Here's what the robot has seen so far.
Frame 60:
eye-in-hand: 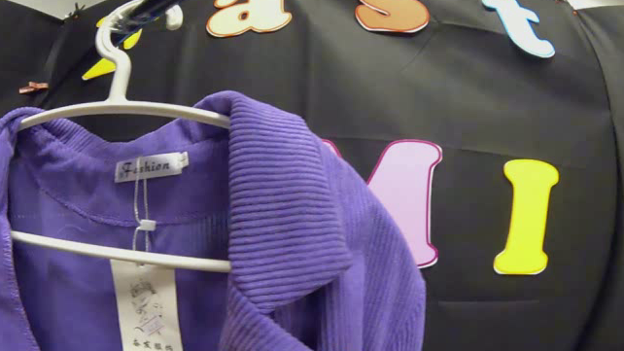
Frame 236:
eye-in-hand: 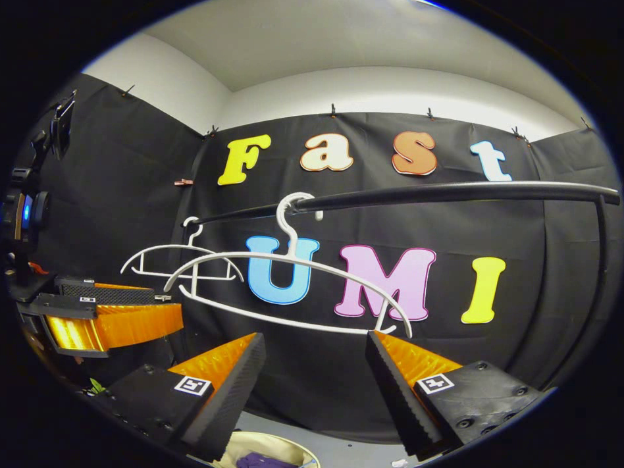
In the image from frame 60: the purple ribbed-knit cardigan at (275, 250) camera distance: 11.9 centimetres
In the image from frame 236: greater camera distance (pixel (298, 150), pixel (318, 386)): pixel (298, 150)
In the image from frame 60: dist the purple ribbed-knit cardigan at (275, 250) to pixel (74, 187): 15.3 centimetres
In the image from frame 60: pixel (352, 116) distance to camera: 65.0 centimetres
